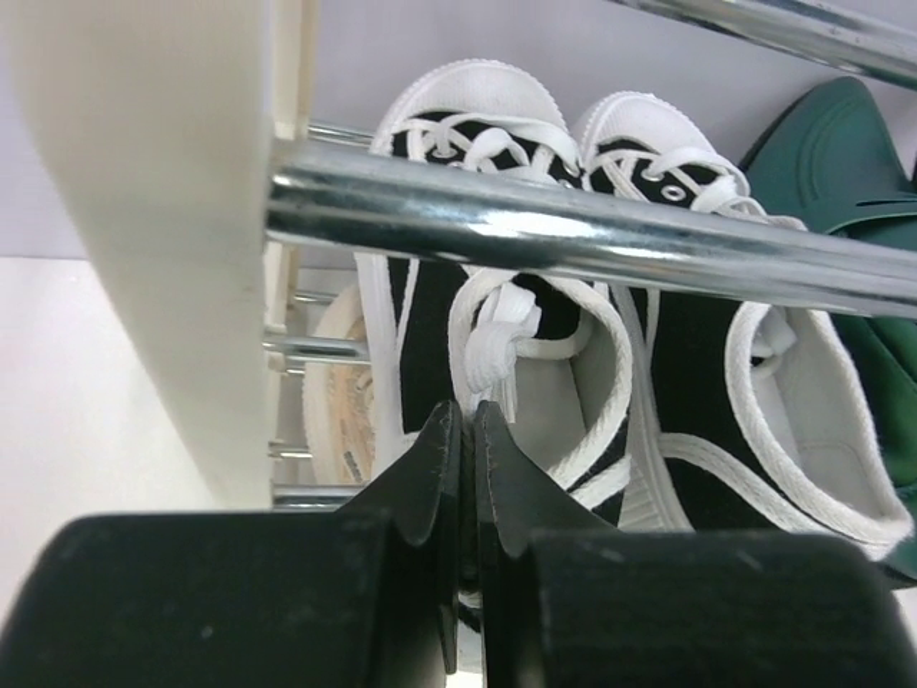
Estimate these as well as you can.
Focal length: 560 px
<question>Would it be wrong to deny that the chrome bar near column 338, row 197 is to the left of the sneaker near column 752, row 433, from the camera's perspective? Format: JSON</question>
<answer>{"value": "yes"}</answer>
<question>If the camera faces along -z, as in OpenGL, which would have the larger z coordinate, the chrome bar or the sneaker? Format: JSON</question>
<answer>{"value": "the chrome bar"}</answer>
<question>Does a band rising from the image's bottom edge touch the chrome bar before it touches the sneaker? Format: JSON</question>
<answer>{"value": "no"}</answer>
<question>In a NumPy image array indexed as img[row, col] with row 0 at the top, is the row index of the sneaker larger than that of the chrome bar? Format: JSON</question>
<answer>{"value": "yes"}</answer>
<question>Splitting the picture with one vertical line so the sneaker and the chrome bar land on different sides, which side gets the sneaker: right or left? Format: JSON</question>
<answer>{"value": "right"}</answer>
<question>Is the sign of range_to(the chrome bar) minus range_to(the sneaker) negative or positive? Format: JSON</question>
<answer>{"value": "negative"}</answer>
